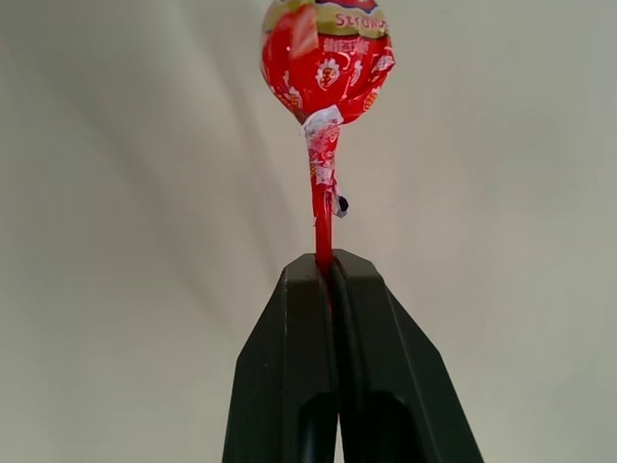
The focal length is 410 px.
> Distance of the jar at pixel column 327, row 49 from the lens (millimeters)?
~89 mm
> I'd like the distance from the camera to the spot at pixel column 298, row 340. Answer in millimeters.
~64 mm
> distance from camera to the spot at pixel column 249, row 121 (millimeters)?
~141 mm
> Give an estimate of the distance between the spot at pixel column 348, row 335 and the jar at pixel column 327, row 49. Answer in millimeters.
~62 mm
